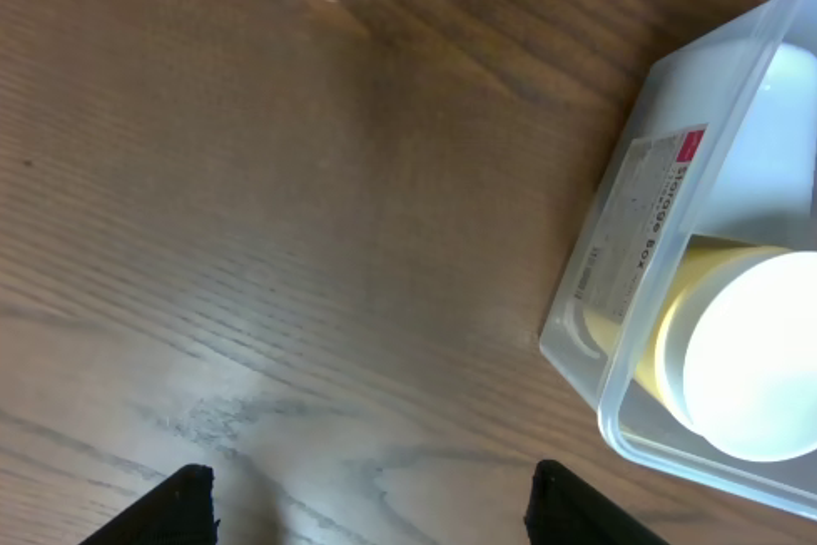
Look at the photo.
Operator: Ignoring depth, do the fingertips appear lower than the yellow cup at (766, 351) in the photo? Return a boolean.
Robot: True.
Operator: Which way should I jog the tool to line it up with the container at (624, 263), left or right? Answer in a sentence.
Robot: For the container at (624, 263), it's right.
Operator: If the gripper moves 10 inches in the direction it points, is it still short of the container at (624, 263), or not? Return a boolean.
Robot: False
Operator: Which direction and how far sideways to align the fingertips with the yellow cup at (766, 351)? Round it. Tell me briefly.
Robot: Just about 6 inches right.
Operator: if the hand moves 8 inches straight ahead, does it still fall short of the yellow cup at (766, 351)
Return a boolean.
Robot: False
